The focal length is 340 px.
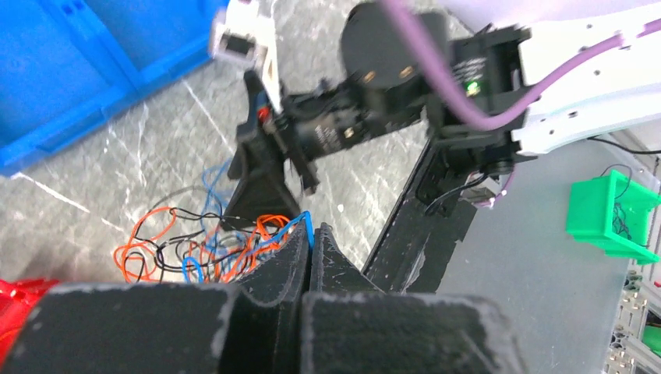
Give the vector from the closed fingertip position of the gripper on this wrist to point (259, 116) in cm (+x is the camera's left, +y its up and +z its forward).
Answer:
(4.4, 7.0, 9.4)

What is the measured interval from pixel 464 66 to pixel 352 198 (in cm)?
27.2

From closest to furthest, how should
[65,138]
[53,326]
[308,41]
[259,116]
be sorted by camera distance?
[53,326], [259,116], [65,138], [308,41]

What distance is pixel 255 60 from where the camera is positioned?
240mm

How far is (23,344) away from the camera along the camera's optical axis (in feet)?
0.10

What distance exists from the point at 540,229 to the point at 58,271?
0.72 metres

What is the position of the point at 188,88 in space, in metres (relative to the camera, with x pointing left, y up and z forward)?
(0.186, 0.133, 0.441)

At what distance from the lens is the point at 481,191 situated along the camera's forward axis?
22.22 inches

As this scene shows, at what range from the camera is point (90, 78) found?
1.313ft

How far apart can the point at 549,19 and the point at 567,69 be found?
18.76 inches

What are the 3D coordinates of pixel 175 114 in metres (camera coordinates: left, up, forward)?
(0.198, 0.096, 0.431)

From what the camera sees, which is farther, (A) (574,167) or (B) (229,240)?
(A) (574,167)

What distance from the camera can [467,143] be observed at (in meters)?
0.27

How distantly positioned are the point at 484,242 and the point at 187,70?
1.691 ft

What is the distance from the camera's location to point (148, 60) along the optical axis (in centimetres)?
42.7

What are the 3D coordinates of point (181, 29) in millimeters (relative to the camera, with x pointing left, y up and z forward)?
(198, 213, 446)

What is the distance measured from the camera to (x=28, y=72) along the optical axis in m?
0.38

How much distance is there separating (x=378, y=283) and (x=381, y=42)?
367 mm

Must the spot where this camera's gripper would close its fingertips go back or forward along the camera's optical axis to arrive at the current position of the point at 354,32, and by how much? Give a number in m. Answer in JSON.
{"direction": "forward", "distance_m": 0.055}

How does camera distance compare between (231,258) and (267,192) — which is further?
(231,258)

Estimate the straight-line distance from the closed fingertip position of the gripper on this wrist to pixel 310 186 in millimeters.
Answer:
151

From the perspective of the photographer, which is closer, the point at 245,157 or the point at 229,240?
the point at 245,157

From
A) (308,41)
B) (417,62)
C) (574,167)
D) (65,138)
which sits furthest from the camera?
(574,167)

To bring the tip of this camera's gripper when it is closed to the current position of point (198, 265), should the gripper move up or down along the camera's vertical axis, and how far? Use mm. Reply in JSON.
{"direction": "down", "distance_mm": 76}

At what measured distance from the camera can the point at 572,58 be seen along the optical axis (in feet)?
0.72

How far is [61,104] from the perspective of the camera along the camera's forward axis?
38.8 centimetres

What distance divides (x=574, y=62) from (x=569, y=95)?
0.02m
